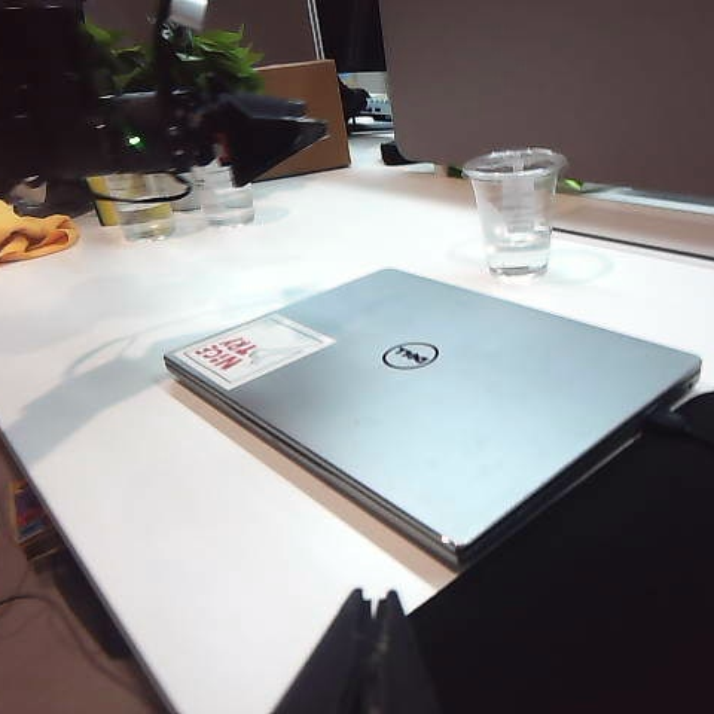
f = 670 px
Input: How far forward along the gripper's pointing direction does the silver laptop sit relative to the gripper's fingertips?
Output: About 27.0 centimeters.
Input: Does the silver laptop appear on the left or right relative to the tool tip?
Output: Right, judging by the image.
